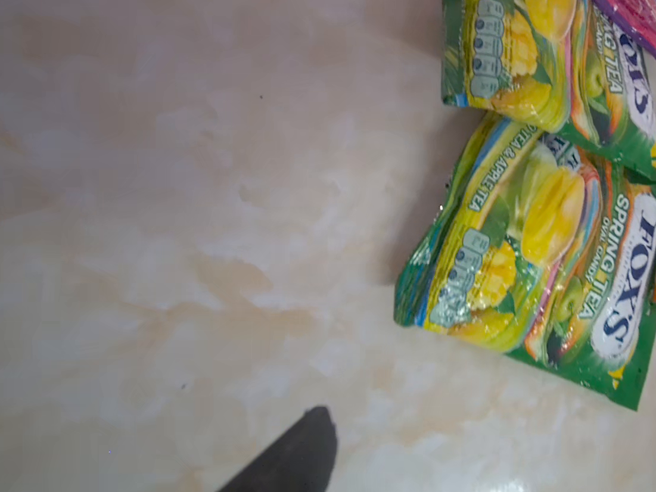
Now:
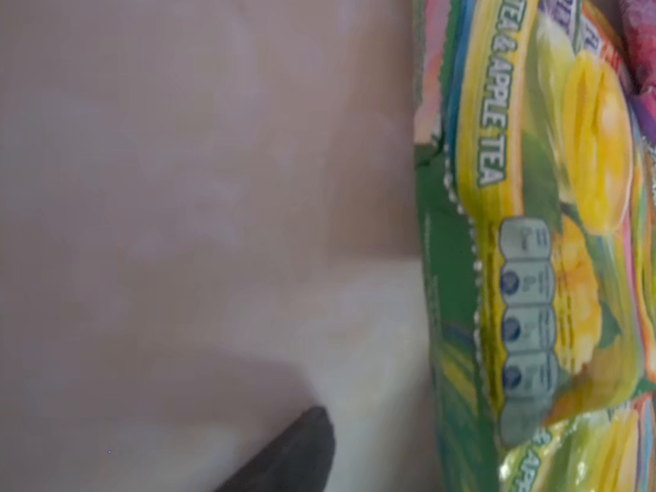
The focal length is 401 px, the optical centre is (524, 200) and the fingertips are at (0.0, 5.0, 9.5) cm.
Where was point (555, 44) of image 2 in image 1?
out of view
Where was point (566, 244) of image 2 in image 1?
[516, 22]
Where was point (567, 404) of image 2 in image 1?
[510, 97]
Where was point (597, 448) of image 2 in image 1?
[546, 176]
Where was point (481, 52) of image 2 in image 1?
out of view
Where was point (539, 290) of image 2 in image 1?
[494, 30]
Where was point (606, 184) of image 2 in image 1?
[553, 13]
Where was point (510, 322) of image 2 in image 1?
[478, 40]
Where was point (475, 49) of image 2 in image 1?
out of view
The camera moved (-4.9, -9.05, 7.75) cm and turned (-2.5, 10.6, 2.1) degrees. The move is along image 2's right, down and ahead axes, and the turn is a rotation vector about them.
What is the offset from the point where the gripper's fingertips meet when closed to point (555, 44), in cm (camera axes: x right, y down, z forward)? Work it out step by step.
Match in image 1: out of view, so can't triangulate
Depth ≈ 10.8 cm
Right of the camera ≈ 0.8 cm
Down from the camera ≈ -3.9 cm
Offset = (right, down, depth) − fingertips = (0.8, -3.9, 10.8) − (0.0, 5.0, 9.5) = (0.8, -8.9, 1.3) cm
Between the fingers? no
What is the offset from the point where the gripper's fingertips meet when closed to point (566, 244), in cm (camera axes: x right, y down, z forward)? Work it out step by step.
Match in image 1: (516, 22)
Lens distortion: small, but non-square pixels can throw off triangulation
Depth ≈ 9.4 cm
Right of the camera = (x − centre x) × depth / focal length = (566 − 524) × 9.4 / 401 = 1.0 cm
Down from the camera = (y − centre y) × depth / focal length = (244 − 200) × 9.4 / 401 = 1.0 cm
Offset = (right, down, depth) − fingertips = (1.0, 1.0, 9.4) − (0.0, 5.0, 9.5) = (1.0, -4.0, -0.1) cm
Between the fingers? no
